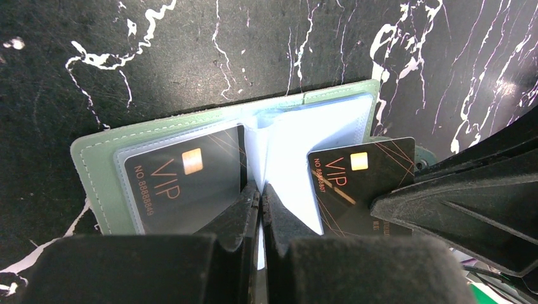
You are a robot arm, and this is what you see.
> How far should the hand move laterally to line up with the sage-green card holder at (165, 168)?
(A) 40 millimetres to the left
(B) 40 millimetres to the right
(A)
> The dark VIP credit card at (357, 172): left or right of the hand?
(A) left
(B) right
(B)
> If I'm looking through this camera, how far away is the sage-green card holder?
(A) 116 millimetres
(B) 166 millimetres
(A)
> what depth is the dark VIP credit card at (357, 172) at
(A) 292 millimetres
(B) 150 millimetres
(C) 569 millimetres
(B)
